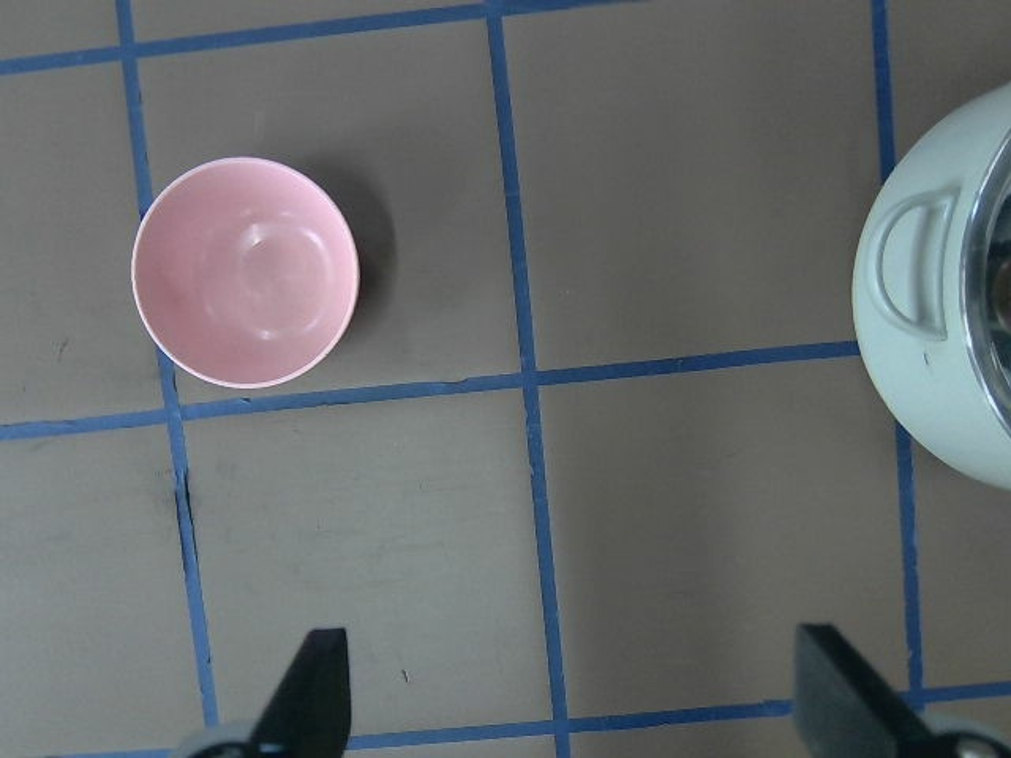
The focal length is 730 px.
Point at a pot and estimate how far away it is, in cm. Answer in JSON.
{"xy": [932, 272], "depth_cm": 37.3}
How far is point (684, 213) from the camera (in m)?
0.474
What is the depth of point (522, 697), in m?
0.498
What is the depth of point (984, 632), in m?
0.485
